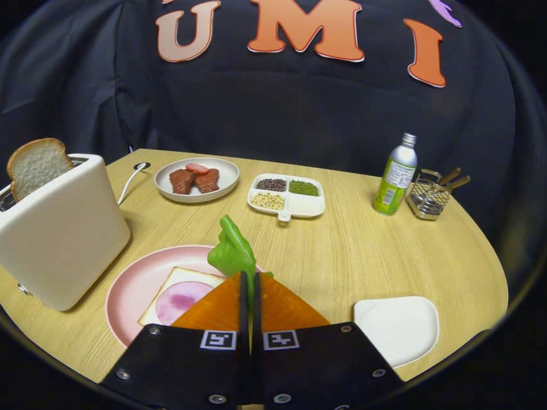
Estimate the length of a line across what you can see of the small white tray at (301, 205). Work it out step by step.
Physical size ≈ 17.4 cm
Edges: (248, 193), (324, 203)
Size in the image = √((324 − 248)² + (203 − 193)²) = 77 px
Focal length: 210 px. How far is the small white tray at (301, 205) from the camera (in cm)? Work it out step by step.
Distance from the camera = focal length × physical size ÷ size in the image = 210 × 17.4 ÷ 77 = 47.5 cm
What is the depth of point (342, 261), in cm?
30.9
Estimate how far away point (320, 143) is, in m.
0.691
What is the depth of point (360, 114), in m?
0.587
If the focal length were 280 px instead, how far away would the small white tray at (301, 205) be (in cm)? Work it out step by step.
Distance from the camera = focal length × physical size ÷ size in the image = 280 × 17.4 ÷ 77 = 63.3 cm
